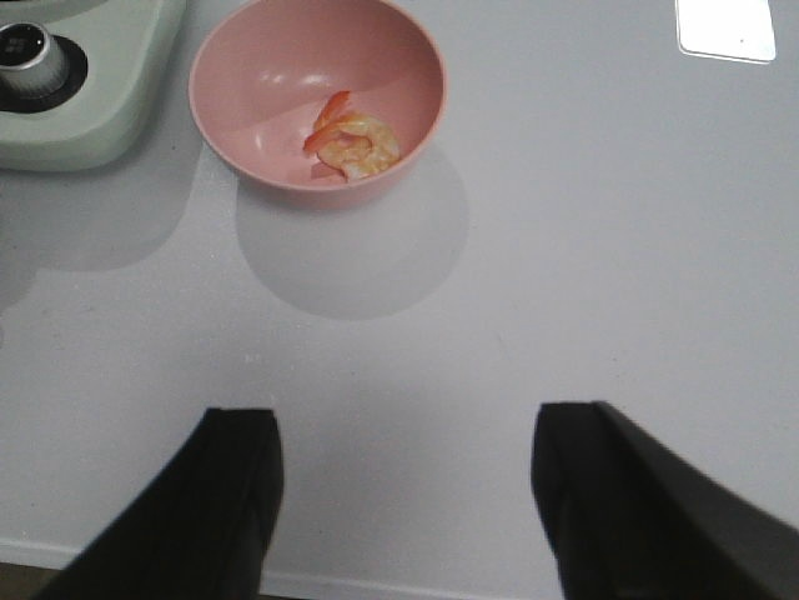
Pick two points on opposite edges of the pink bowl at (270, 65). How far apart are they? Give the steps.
Physical size ~ 12.9 cm
Opposite edges: (190, 103), (445, 103)
Apparent size = 445 - 190 = 255 px
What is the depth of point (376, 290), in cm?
34.2
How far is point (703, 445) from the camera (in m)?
0.316
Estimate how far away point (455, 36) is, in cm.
41.4
